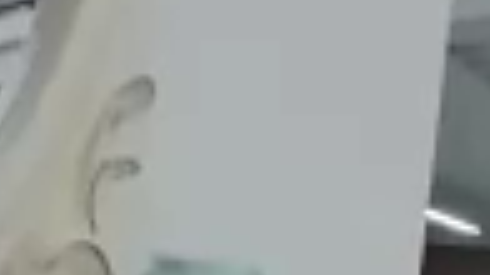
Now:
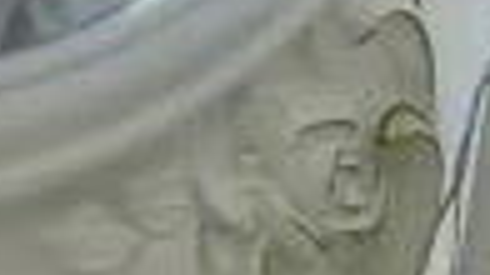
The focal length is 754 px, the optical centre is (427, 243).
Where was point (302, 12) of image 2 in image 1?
[2, 252]
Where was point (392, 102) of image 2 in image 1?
out of view
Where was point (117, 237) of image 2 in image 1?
out of view
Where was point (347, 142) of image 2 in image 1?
out of view
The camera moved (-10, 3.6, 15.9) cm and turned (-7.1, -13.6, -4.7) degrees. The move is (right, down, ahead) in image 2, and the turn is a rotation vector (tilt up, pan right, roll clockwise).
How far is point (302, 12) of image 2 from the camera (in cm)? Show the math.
Same point in image 1: (2, 252)
Lens distortion: too large to triangulate
Depth ≈ 32.3 cm
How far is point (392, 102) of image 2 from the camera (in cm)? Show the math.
Same point in image 1: out of view, so can't triangulate
Depth ≈ 38.1 cm
